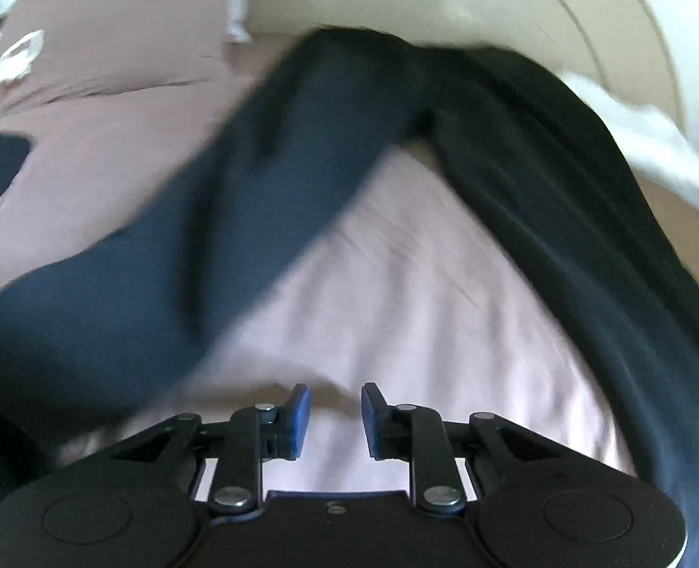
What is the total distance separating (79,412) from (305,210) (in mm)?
213

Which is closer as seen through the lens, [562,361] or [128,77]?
[562,361]

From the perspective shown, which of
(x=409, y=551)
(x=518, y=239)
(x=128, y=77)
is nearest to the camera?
(x=409, y=551)

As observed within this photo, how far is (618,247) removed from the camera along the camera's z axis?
10.61 inches

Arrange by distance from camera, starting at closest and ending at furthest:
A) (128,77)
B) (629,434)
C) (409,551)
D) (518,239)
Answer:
(409,551) < (629,434) < (518,239) < (128,77)

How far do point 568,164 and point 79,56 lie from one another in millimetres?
672

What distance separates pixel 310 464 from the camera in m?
0.17

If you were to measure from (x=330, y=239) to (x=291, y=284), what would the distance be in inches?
1.95

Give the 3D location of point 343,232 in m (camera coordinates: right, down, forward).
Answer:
(-0.004, -0.039, 0.271)

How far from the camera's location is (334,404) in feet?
0.62

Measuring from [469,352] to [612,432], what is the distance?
0.13m

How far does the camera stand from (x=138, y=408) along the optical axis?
16.9cm

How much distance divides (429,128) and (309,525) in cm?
38.2

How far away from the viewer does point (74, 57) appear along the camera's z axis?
0.34 metres

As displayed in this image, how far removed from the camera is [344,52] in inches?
16.67

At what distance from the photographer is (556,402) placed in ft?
0.66

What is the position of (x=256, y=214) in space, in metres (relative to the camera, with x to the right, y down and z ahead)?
(-0.068, -0.052, 0.258)

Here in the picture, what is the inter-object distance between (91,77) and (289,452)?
581mm

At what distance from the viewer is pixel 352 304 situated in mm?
230

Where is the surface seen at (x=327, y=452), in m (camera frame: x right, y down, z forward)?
(-0.011, 0.087, 0.173)

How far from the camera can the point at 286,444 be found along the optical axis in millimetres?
93

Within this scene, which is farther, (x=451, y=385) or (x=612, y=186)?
(x=612, y=186)

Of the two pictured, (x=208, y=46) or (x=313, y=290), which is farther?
(x=208, y=46)
